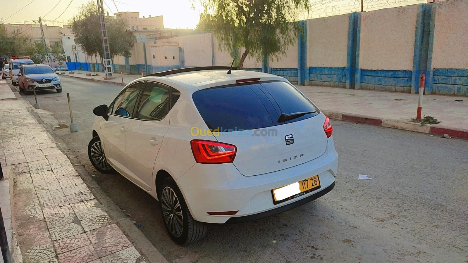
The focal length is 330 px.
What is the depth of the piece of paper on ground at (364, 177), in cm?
487.9
